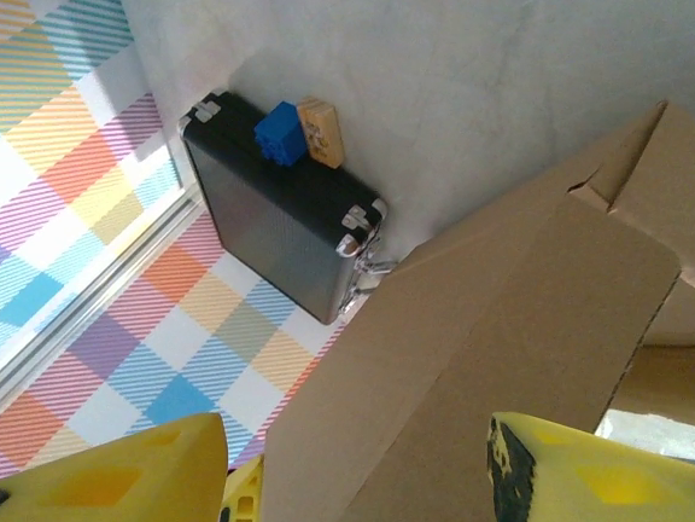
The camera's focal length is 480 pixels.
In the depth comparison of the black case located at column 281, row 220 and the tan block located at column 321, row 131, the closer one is the tan block.
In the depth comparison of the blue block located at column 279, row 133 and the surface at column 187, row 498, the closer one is the surface at column 187, row 498.
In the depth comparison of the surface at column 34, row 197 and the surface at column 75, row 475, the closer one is the surface at column 75, row 475.
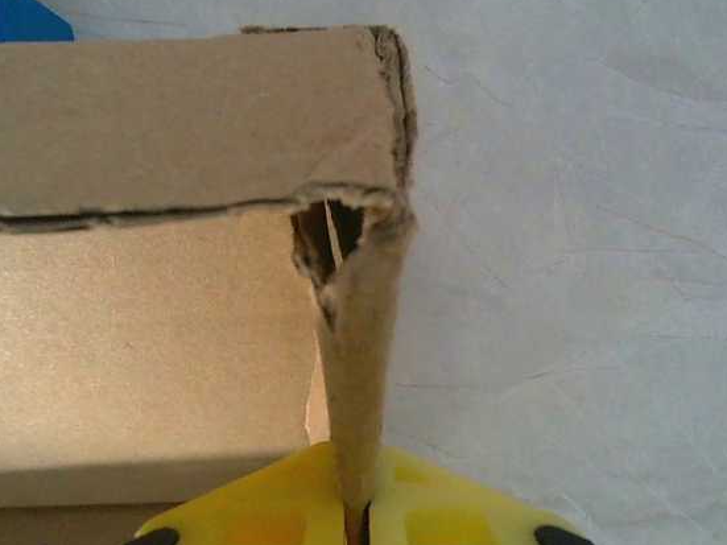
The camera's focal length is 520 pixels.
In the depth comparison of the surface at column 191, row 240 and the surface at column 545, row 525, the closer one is the surface at column 545, row 525.
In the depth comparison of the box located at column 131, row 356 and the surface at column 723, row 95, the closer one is the box located at column 131, row 356.
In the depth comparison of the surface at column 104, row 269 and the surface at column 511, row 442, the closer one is the surface at column 104, row 269.
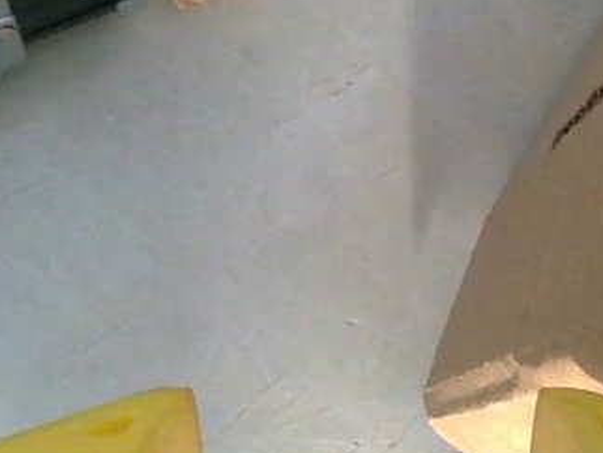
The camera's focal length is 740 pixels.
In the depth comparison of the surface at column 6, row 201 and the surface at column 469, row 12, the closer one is the surface at column 6, row 201.
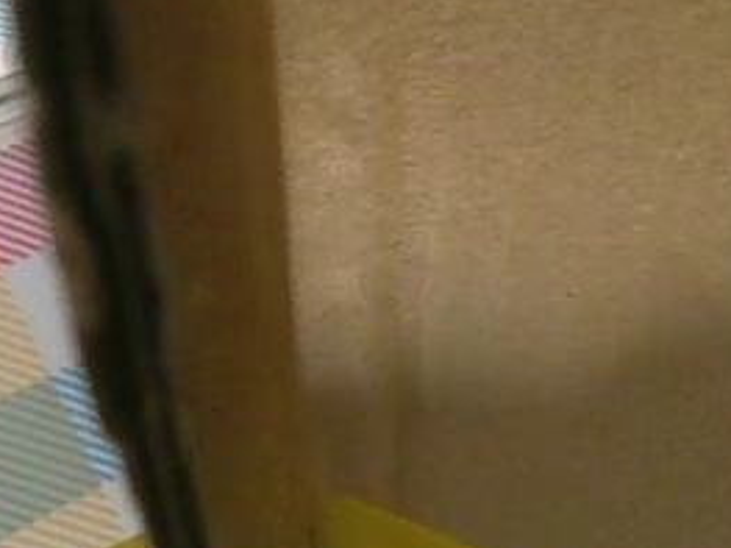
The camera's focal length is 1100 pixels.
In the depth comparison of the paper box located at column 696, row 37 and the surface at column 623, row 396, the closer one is the paper box located at column 696, row 37.
